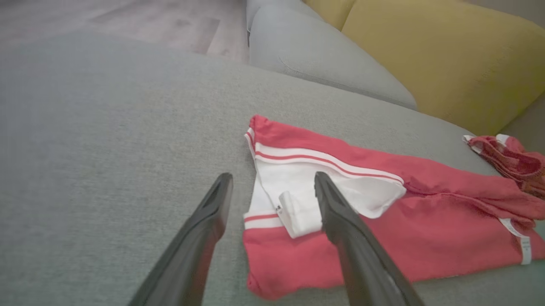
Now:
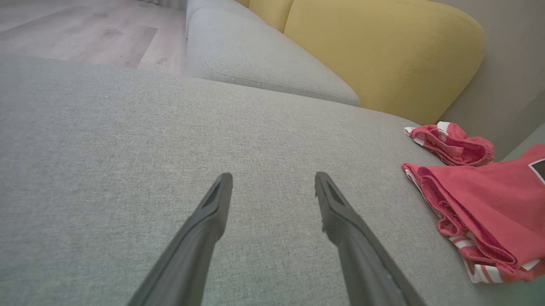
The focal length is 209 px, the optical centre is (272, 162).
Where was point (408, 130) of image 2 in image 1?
[467, 138]
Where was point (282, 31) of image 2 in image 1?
[340, 29]
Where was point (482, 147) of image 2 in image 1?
[538, 161]
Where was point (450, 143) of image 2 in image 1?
[507, 154]
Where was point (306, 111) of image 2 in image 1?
[376, 111]
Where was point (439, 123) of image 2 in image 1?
[498, 135]
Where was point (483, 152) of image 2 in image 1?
[539, 166]
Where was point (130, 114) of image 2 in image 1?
[256, 99]
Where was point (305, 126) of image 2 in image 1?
[378, 122]
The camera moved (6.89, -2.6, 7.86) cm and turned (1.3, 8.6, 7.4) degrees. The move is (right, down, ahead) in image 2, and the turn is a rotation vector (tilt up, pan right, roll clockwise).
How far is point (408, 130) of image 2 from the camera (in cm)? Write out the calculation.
Same point in image 1: (467, 138)
Lens distortion: too large to triangulate
Depth by eye ≈ 42.6 cm
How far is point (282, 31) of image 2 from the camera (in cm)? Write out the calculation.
Same point in image 1: (340, 29)
Lens distortion: small
Corrected for the turn = (340, 29) rotated by (-1.3, -8.6, -7.4) degrees = (290, 34)
Parallax in x = 290 - 282 = 8 px, too small to triangulate
Depth by eye ≈ 149.1 cm
